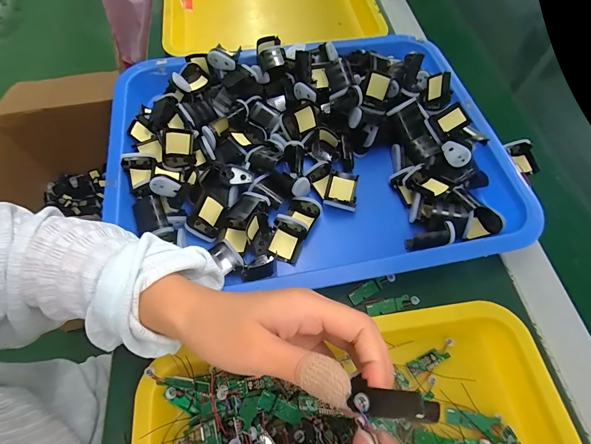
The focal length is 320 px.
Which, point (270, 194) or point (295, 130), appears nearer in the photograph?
point (270, 194)

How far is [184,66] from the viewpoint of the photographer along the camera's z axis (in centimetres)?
41.2

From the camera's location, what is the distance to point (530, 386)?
10.36 inches

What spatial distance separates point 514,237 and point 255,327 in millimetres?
276

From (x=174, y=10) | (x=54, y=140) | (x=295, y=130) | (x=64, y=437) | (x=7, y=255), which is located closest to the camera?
(x=7, y=255)

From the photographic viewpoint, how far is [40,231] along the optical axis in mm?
240

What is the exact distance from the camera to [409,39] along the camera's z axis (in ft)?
1.49

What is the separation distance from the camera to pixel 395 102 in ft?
1.23

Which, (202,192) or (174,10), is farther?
(174,10)

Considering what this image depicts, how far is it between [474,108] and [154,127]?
0.39 metres

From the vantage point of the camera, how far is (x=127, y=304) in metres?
0.20

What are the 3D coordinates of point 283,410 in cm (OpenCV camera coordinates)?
(-0.9, 14.6, 24.5)

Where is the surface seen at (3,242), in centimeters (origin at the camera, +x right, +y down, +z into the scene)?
(-21.5, 1.5, 23.2)

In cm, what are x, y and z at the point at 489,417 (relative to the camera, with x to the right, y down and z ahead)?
(16.2, 16.3, 26.4)

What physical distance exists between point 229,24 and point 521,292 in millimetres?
572

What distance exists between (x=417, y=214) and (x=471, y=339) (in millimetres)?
128

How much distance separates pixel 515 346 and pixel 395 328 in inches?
4.09

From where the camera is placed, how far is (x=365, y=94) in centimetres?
38.9

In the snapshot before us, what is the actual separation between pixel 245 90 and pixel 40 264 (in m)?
0.29

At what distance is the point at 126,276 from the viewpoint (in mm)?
201

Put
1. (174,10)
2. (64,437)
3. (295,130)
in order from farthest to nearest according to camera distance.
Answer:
(174,10)
(295,130)
(64,437)

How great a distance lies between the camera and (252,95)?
0.41 m

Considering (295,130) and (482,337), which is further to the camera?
(295,130)
